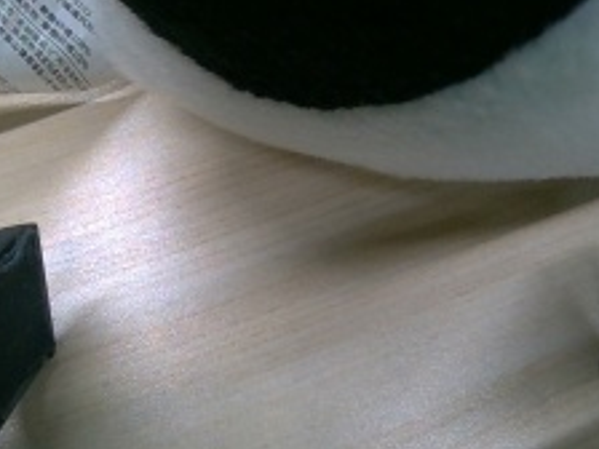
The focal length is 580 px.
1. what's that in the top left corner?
something pale with printed text
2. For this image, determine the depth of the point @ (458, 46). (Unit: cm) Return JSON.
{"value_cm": 5.3}
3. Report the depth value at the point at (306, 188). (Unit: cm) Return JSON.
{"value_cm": 11.1}
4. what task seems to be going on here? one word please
unclear
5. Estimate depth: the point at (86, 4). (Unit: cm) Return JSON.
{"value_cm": 10.4}
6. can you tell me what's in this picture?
a close-up of a pale wood-grain surface with a fuzzy black and white object at the top, some printed text in the top left corner and a dark object at the left edge.
